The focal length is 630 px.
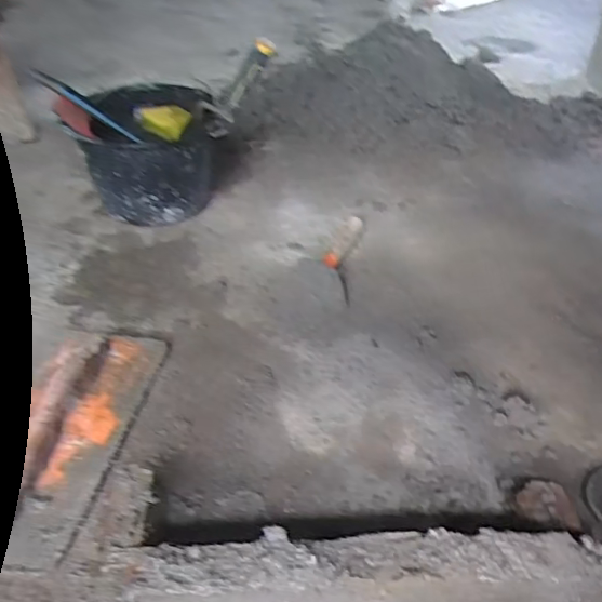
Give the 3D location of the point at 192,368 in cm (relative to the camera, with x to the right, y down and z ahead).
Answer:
(-14.3, 8.9, 83.0)

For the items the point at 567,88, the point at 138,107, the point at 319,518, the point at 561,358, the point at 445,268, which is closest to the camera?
the point at 319,518

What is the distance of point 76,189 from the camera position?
1.230 meters

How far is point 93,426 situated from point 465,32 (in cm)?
196.8

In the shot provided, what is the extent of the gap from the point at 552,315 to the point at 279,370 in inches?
17.19

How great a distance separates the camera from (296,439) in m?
0.745

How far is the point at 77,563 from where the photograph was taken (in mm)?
610

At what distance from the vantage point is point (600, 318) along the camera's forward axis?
959 mm

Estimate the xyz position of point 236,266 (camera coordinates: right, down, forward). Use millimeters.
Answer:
(-107, -57, 1037)

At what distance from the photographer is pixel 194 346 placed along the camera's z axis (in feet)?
2.856

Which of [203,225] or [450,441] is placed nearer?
[450,441]

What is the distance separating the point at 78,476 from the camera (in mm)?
674

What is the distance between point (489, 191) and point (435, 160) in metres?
0.157

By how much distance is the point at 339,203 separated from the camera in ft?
3.945

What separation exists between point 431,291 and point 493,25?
1.600 meters

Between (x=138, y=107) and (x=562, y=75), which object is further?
(x=562, y=75)

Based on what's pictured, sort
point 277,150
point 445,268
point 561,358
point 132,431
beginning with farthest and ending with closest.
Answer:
point 277,150, point 445,268, point 561,358, point 132,431

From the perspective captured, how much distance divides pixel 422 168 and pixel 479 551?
0.963 meters

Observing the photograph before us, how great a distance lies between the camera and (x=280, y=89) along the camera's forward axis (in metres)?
1.618

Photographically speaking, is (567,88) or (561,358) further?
(567,88)

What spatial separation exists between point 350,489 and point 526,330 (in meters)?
0.401

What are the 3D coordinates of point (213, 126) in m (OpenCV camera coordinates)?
(-0.148, -0.294, 1.060)

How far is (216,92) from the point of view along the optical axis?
173.8cm
